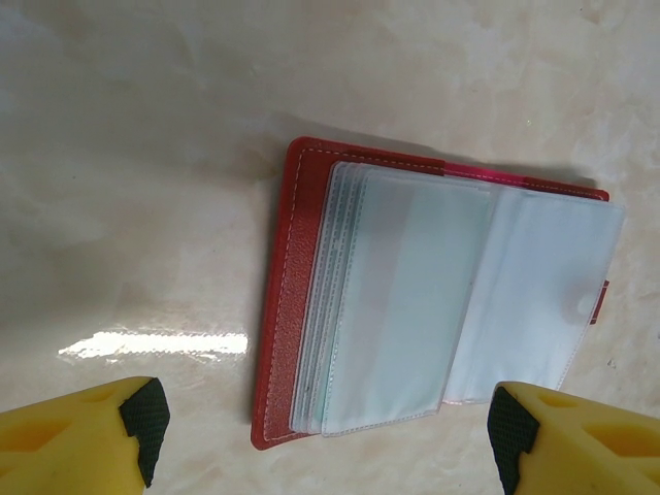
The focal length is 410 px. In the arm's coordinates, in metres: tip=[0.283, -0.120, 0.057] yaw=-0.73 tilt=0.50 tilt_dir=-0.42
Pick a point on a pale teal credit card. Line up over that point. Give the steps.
Pale teal credit card: at (413, 299)
Spot straight below the gripper: (268, 327)
Error right in the picture: about 0.050 m
Error up in the picture: about 0.003 m
Picture right, in the arm's axes = (cos(yaw), sin(yaw)) = (cos(-0.73), sin(-0.73)) = (0.745, -0.667)
Picture up, in the arm's axes = (-sin(yaw), cos(yaw)) = (0.667, 0.745)
Move = error right * picture right + error up * picture up = 0.050 * (0.745, -0.667) + 0.003 * (0.667, 0.745) = (0.039, -0.031) m
Goal = tip + move = (0.283, -0.120) + (0.039, -0.031) = (0.322, -0.151) m
Distance to move = sqrt(0.039^2 + (-0.031)^2) = 0.050 m
Lined up to begin with (within 0.02 m)? 0.050 >= 0.02, so no
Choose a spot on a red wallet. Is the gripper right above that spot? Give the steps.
Red wallet: at (291, 259)
Spot straight below the gripper: (268, 327)
Error right in the picture: about 0.008 m
Error up in the picture: about 0.022 m
Picture right, in the arm's axes = (cos(yaw), sin(yaw)) = (cos(-0.73), sin(-0.73)) = (0.745, -0.667)
Picture up, in the arm's axes = (-sin(yaw), cos(yaw)) = (0.667, 0.745)
Move = error right * picture right + error up * picture up = 0.008 * (0.745, -0.667) + 0.022 * (0.667, 0.745) = (0.021, 0.011) m
Goal = tip + move = (0.283, -0.120) + (0.021, 0.011) = (0.304, -0.109) m
Distance to move = sqrt(0.021^2 + 0.011^2) = 0.024 m
Lined up (within 0.02 m)? 0.024 >= 0.02, so no
